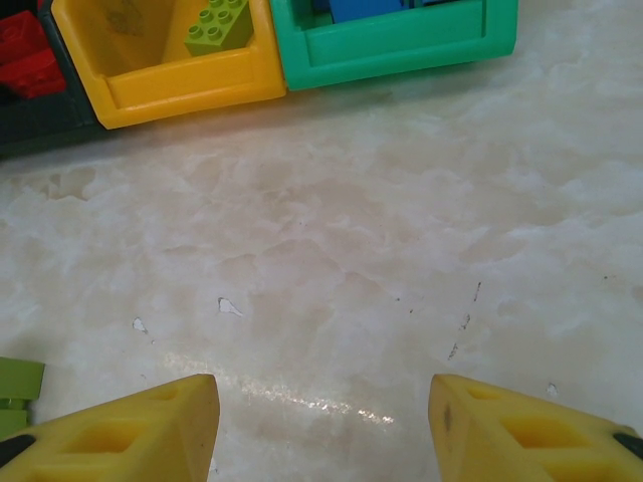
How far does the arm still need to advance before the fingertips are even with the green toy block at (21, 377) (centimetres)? 8.6
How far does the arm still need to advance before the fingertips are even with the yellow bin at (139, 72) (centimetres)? 18.9
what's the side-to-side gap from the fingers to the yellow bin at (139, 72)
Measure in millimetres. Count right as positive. -109
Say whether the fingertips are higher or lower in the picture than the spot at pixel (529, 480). Higher
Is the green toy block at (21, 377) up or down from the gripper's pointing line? down
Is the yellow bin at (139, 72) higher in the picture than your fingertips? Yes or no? Yes
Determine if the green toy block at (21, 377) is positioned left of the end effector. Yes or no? Yes
